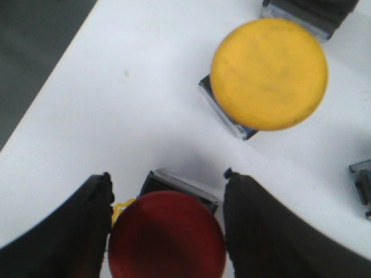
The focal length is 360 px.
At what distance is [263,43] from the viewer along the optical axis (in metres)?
0.119

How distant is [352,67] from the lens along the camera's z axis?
194mm

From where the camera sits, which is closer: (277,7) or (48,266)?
(48,266)

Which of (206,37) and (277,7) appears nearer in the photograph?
(277,7)

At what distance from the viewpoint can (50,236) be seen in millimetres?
80

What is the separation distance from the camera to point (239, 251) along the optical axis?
0.369 ft

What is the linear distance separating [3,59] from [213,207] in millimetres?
936

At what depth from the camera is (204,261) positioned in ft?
0.378

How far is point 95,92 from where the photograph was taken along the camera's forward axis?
0.637 ft

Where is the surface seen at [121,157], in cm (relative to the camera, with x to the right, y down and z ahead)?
(-3.4, 1.0, 19.4)

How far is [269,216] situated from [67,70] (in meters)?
0.143

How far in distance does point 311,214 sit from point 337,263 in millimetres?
126

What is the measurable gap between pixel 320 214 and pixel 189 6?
12.9cm

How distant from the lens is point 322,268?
71 millimetres

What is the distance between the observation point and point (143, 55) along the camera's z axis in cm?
19.4

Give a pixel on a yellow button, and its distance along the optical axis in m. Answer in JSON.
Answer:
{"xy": [270, 74], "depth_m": 0.119}

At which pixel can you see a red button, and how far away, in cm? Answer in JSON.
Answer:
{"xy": [167, 249], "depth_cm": 11.5}

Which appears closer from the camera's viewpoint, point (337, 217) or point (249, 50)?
point (249, 50)

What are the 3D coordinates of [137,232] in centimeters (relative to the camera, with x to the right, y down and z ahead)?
(-1.5, 2.9, 11.5)
